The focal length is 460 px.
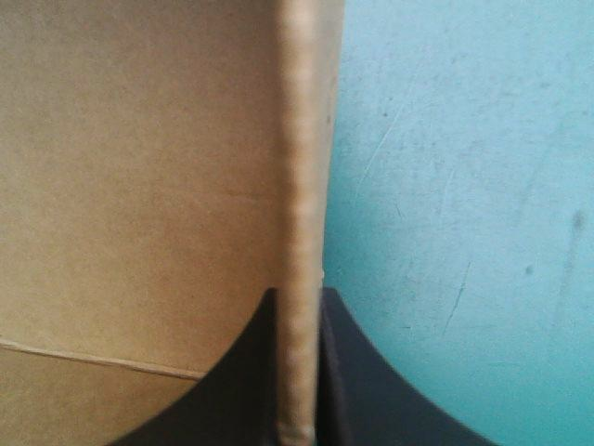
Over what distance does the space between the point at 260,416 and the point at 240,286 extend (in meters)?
0.108

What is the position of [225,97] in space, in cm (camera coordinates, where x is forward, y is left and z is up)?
(15.1, 2.3, 3.4)

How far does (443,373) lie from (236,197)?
17.6 cm

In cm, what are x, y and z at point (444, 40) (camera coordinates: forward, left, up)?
(25.9, -8.3, 9.0)

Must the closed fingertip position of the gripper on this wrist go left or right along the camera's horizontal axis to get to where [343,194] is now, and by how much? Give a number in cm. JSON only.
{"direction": "right", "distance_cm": 2.6}

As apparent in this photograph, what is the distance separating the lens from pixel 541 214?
0.842 ft

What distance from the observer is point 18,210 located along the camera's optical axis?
0.568ft

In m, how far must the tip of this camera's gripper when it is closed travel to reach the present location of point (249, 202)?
0.054

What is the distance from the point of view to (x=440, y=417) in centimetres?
6.8

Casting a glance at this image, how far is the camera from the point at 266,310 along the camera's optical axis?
0.104 metres

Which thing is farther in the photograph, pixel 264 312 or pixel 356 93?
pixel 356 93

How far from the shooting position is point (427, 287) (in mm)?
262

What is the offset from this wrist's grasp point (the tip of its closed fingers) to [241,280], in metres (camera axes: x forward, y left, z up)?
(0.050, 0.022, 0.003)

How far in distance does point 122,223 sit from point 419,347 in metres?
0.180

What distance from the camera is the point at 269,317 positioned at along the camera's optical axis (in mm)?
101

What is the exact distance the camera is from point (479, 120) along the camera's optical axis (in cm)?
25.8

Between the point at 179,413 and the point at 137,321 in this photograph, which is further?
the point at 137,321

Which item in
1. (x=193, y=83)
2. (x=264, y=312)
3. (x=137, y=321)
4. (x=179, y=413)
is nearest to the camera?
(x=179, y=413)

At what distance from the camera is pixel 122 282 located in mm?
177

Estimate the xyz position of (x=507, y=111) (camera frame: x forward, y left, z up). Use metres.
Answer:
(0.257, -0.118, 0.050)

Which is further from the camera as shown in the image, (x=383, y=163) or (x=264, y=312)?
(x=383, y=163)

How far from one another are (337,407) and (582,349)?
24.5 cm

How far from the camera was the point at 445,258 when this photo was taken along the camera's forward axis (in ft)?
0.856

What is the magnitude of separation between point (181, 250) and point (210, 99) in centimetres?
5.7

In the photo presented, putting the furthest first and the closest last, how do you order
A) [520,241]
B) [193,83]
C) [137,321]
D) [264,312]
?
[520,241] → [137,321] → [193,83] → [264,312]

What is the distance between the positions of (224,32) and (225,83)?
1.5 cm

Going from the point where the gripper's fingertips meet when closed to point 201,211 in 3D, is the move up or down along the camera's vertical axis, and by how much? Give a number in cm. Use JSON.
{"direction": "up", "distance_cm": 2.9}
